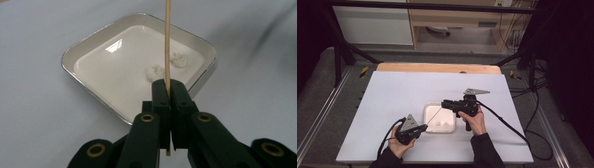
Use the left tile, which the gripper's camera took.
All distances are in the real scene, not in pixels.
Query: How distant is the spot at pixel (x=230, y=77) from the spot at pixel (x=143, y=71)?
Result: 108 mm
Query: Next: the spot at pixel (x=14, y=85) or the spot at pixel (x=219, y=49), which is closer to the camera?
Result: the spot at pixel (x=14, y=85)
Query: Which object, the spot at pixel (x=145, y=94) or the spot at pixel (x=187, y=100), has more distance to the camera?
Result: the spot at pixel (x=145, y=94)
